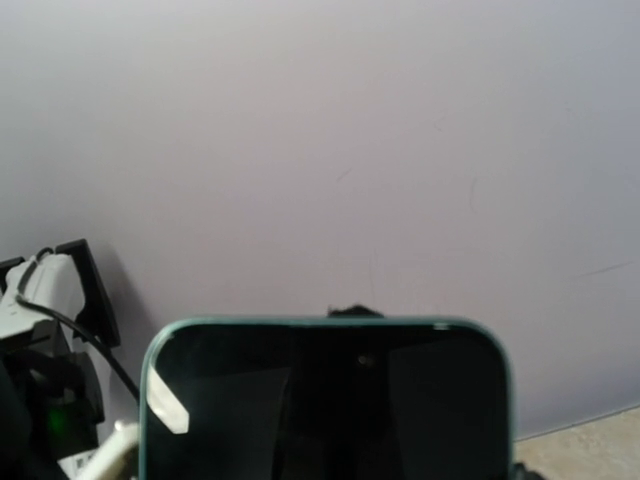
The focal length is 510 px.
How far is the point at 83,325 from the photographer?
0.472 metres

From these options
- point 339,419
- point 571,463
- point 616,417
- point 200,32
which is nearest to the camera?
point 339,419

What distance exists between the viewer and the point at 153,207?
500 mm

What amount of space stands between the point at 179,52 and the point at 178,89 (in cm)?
3.5

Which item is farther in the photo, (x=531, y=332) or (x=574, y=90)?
(x=531, y=332)

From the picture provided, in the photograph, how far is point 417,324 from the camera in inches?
3.64

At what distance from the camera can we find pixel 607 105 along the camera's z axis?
0.481 m

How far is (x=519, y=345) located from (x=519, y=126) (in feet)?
0.843

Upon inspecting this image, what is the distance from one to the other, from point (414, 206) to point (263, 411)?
43.8cm

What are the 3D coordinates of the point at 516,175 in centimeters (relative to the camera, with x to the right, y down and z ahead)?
(20.8, -6.7, 50.3)

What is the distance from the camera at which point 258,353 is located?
0.301ft

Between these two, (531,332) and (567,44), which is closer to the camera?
(567,44)

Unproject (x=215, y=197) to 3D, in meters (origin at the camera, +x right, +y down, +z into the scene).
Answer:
(-0.098, -0.042, 0.499)

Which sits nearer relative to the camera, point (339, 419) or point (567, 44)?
point (339, 419)

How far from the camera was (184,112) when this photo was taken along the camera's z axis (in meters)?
0.472

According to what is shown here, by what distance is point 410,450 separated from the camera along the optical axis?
8.9 cm

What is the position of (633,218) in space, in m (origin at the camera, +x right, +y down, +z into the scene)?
(0.365, -0.025, 0.527)

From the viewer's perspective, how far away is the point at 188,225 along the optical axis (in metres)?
0.508

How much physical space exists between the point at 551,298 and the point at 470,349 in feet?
1.724

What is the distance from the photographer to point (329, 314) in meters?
0.545

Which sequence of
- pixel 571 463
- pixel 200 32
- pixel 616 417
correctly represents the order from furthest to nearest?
1. pixel 616 417
2. pixel 571 463
3. pixel 200 32

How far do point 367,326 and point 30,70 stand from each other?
19.63 inches

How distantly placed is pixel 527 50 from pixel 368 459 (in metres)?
0.477
